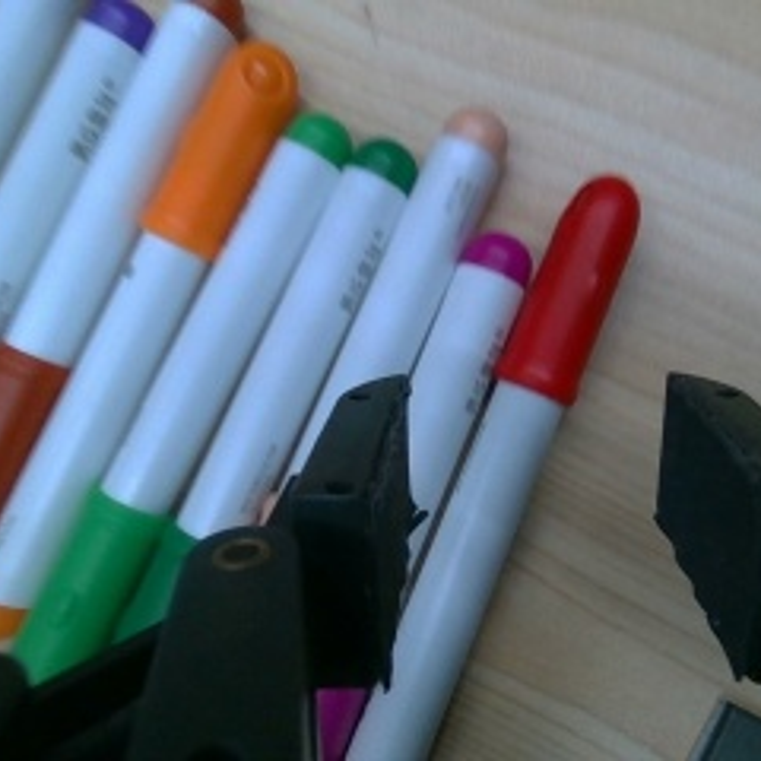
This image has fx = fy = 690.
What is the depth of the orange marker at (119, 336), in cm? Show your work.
True span: about 1.4 cm
Edges: (96, 324), (161, 359)
Span in pixels = sqrt((161 - 96)^2 + (359 - 324)^2) = 74 px
Depth = focal length * true span / span in pixels = 690 * 1.4 / 74 = 13.1 cm
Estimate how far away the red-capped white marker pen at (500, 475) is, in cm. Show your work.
True span: about 1.4 cm
Edges: (467, 462), (532, 487)
Span in pixels = sqrt((532 - 467)^2 + (487 - 462)^2) = 70 px
Depth = focal length * true span / span in pixels = 690 * 1.4 / 70 = 13.8 cm
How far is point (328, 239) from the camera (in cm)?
13.9
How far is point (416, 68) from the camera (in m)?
0.15
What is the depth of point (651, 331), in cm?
14.9
